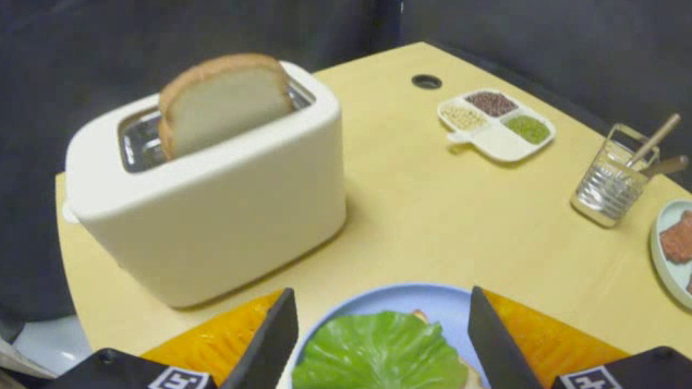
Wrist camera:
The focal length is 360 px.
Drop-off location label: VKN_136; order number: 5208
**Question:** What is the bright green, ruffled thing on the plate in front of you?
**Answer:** It is a lettuce leaf.

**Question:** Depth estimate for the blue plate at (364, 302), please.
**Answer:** ~29.3 centimetres

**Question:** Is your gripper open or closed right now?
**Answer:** It is open.

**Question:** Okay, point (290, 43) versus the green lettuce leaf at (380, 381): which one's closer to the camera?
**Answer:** the green lettuce leaf at (380, 381)

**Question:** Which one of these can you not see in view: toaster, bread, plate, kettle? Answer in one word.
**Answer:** Kettle

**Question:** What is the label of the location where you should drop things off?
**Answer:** VKN_136

